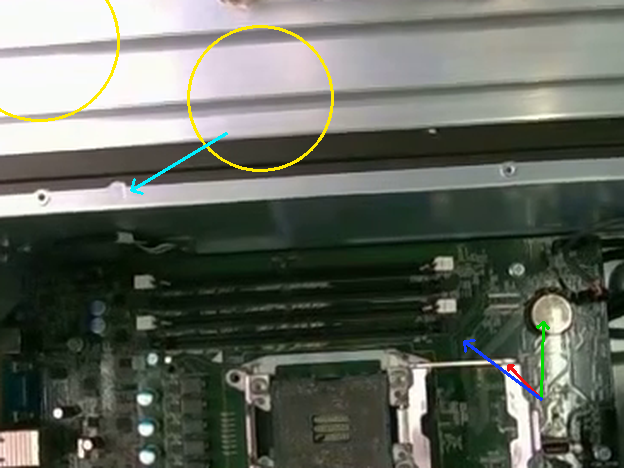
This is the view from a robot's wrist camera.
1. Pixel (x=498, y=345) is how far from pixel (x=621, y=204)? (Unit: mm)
99 mm
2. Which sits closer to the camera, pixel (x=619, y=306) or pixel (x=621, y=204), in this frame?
pixel (x=621, y=204)
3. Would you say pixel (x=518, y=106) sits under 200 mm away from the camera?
no
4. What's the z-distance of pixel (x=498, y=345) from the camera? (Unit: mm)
337 mm
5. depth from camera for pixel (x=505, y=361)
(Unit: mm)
336 mm
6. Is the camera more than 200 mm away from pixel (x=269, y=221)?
yes
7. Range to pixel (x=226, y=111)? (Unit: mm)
386 mm
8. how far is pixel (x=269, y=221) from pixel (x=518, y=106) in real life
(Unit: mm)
168 mm
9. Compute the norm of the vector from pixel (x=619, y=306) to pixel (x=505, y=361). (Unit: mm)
70 mm
